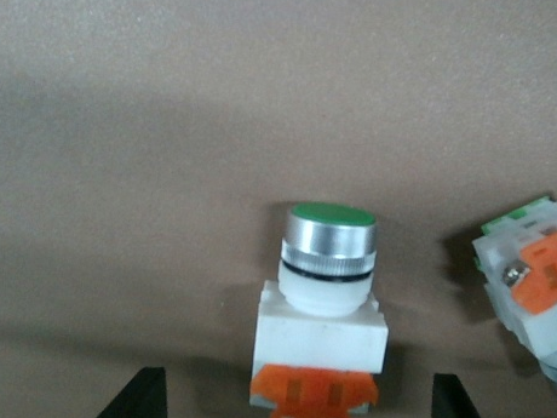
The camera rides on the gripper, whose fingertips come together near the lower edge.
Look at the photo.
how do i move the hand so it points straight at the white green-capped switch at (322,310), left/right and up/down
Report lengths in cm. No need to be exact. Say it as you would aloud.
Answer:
one centimetre right / four centimetres up
